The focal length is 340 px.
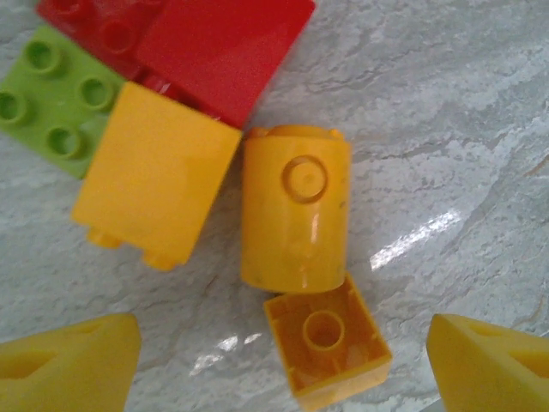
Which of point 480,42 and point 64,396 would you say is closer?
point 64,396

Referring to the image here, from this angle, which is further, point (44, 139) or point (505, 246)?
point (505, 246)

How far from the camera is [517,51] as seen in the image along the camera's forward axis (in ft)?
0.415

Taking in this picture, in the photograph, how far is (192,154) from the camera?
0.283 feet

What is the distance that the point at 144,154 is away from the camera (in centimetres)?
8.5

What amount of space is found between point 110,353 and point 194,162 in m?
0.050

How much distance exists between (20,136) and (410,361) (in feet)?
0.499

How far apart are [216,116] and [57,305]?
0.089 meters

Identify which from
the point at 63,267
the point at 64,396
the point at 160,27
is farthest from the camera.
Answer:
the point at 63,267

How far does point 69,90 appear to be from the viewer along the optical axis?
0.304ft

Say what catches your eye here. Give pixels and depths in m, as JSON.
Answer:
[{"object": "table", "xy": [447, 129], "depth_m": 0.126}, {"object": "yellow cylinder brick", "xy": [295, 206], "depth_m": 0.092}]

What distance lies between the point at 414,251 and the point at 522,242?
45mm

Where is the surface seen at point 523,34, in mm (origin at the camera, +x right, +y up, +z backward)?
(93, 65, -126)

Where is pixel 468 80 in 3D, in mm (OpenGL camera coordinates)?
(72, 47, -125)

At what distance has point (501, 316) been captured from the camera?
13.3cm

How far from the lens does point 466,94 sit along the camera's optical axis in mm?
126

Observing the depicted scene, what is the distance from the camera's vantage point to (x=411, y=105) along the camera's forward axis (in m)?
0.124

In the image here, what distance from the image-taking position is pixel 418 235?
0.128 m
